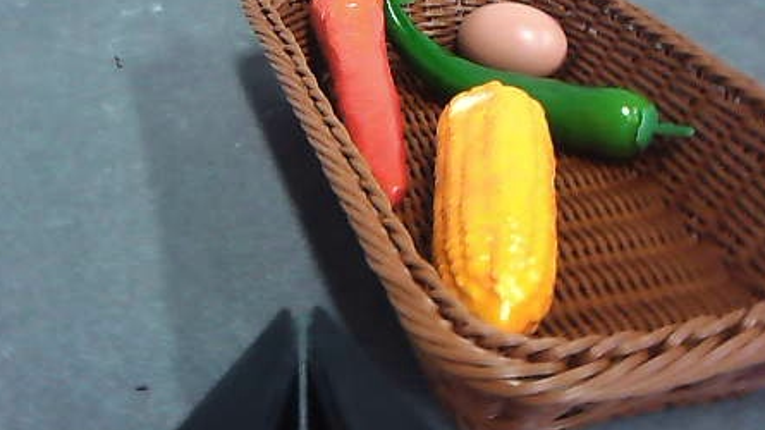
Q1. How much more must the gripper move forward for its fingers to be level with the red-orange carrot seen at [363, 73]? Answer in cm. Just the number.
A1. 24.1

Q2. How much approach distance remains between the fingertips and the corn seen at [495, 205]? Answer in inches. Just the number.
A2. 5.2

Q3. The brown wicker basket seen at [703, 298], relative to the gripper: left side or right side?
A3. right

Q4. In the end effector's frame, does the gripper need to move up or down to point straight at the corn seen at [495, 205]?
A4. down

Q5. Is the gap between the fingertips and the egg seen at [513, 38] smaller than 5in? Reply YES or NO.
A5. NO

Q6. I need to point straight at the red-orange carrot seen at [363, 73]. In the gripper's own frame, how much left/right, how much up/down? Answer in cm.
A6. right 2.6, then down 2.5

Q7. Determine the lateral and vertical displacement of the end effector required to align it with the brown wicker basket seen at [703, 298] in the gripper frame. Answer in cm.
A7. right 14.9, then down 8.7

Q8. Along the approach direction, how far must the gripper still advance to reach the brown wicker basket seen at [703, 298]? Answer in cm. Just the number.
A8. 15.1

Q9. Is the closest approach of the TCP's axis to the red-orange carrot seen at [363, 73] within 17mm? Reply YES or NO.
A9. NO

